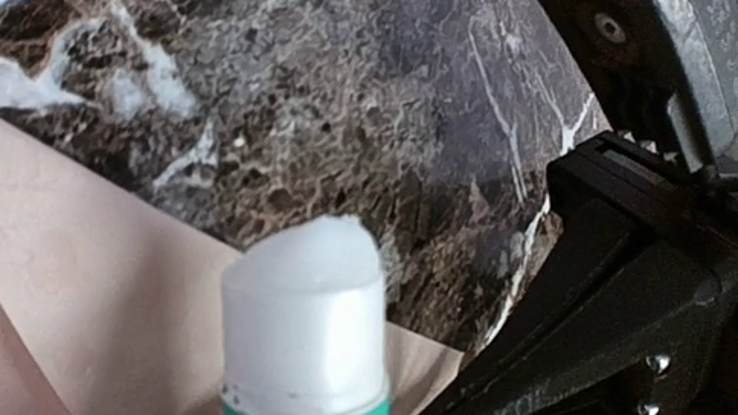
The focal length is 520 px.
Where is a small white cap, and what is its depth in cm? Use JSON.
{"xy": [304, 295], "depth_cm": 5.7}
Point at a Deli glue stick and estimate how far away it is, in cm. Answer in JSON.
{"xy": [304, 391], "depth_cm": 5.7}
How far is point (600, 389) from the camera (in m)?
0.119
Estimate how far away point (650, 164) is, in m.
0.123
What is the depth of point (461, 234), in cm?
16.1
